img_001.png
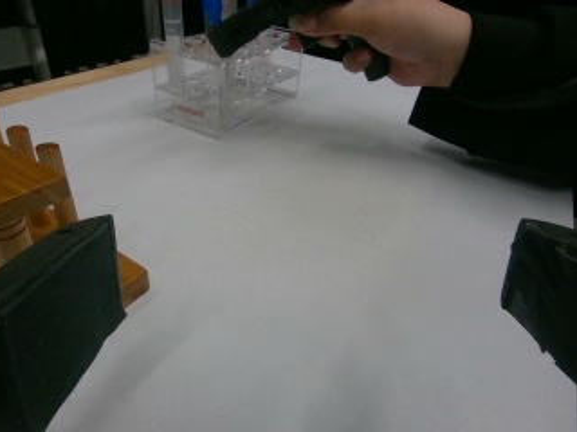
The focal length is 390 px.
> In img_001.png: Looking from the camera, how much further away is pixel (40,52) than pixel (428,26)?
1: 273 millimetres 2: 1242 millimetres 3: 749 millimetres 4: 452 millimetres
2
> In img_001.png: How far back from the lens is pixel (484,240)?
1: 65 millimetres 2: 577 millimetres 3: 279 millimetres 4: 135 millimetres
3
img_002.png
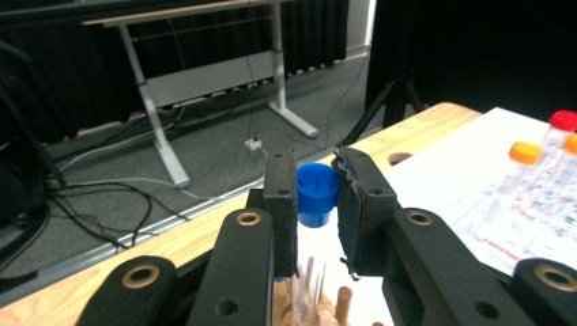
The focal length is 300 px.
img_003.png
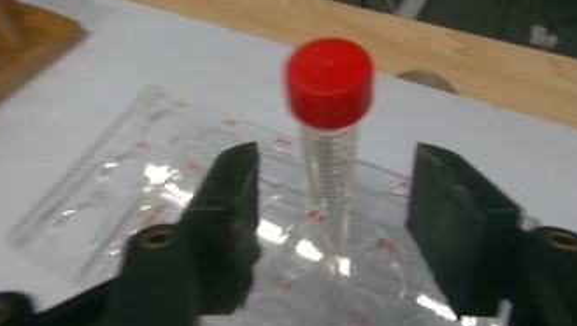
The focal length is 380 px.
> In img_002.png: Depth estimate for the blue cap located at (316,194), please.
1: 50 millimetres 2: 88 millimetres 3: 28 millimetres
2
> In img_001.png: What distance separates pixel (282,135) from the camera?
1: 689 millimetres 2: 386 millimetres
2
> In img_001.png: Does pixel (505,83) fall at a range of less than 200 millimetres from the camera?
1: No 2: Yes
1
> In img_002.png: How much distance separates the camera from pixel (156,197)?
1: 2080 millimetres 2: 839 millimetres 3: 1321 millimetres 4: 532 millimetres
3
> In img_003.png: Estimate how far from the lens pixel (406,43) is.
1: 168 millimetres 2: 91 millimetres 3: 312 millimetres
3
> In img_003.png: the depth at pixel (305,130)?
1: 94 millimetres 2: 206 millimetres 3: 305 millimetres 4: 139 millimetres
1
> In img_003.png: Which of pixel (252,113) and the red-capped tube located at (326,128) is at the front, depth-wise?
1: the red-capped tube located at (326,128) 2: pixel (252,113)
1
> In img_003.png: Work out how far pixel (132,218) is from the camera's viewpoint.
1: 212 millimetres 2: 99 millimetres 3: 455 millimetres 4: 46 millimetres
1
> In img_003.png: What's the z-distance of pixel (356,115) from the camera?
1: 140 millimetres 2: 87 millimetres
2
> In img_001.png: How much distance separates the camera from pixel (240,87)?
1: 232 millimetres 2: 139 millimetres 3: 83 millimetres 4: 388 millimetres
4
